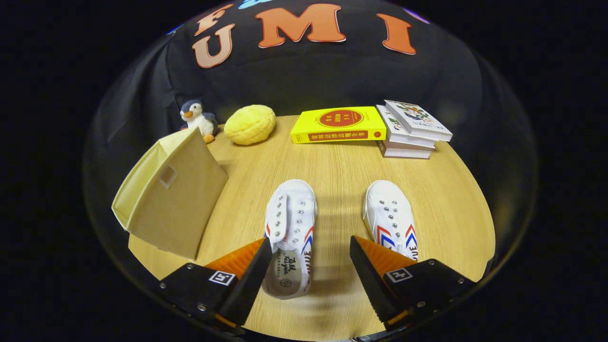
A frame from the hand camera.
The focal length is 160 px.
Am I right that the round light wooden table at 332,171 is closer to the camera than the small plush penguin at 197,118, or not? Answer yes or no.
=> yes
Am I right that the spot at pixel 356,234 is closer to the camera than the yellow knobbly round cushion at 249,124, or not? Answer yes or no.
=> yes
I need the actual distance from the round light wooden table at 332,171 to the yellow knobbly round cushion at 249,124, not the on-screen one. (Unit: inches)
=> 11.2 in
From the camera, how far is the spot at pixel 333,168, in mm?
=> 367 mm
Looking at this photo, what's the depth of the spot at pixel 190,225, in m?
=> 0.225 m
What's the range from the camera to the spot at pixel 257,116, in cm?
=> 41.5 cm
